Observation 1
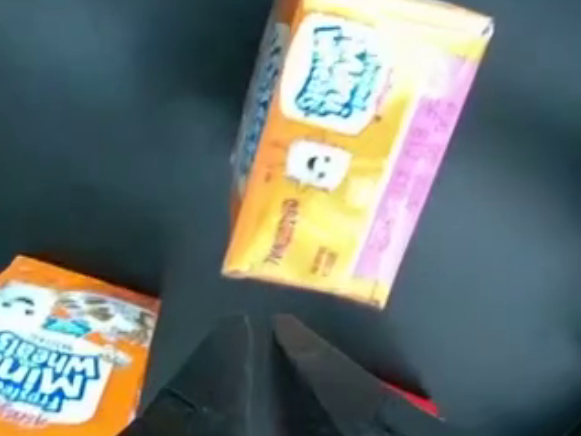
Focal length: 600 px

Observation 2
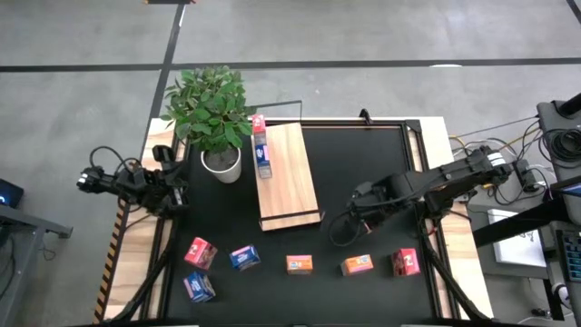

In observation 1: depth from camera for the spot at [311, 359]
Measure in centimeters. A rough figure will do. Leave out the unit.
8
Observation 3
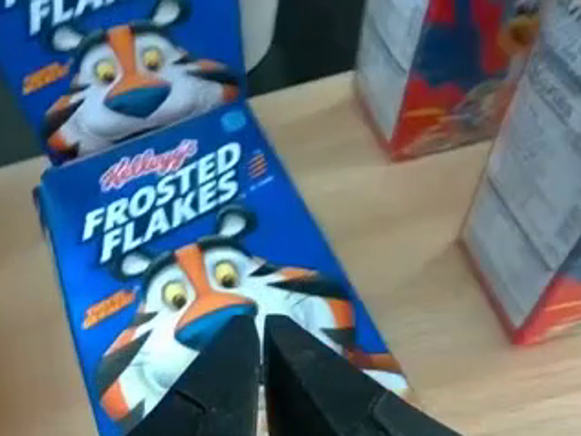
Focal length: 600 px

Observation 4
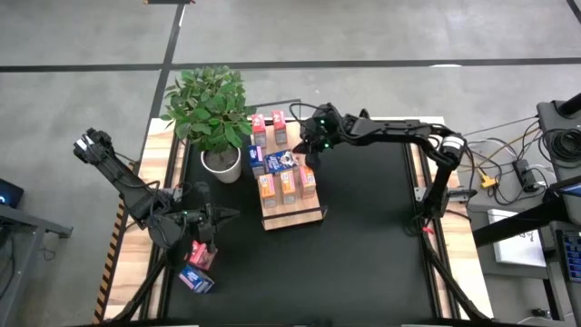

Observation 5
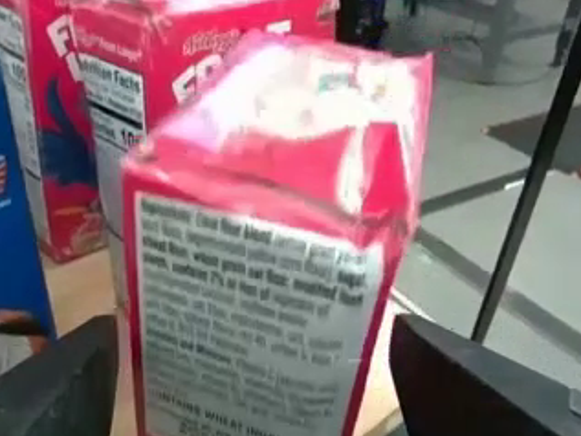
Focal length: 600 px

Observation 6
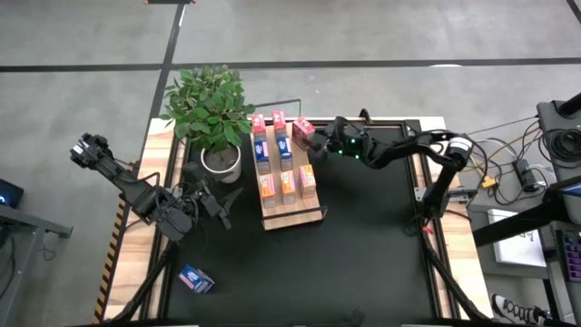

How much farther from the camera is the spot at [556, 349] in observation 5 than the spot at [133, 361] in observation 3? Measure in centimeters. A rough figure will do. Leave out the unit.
136
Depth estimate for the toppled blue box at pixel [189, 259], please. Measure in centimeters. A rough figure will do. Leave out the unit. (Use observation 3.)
16
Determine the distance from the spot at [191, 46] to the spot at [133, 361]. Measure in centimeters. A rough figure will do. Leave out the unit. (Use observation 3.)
10
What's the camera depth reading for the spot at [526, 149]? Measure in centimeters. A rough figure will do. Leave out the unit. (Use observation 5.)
241
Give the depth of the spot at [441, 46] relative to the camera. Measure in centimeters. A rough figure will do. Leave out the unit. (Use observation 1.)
12
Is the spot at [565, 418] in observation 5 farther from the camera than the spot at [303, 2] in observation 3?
Nope.
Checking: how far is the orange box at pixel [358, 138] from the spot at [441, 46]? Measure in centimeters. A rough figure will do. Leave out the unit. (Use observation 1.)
2
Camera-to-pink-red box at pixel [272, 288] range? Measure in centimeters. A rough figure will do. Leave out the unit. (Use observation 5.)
8
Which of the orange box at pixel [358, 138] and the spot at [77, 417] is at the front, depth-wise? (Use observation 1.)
orange box at pixel [358, 138]
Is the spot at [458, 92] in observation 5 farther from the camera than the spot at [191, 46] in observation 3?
Yep.
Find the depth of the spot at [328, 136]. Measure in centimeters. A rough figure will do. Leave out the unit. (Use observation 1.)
13
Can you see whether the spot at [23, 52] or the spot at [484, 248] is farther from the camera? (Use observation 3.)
spot at [484, 248]
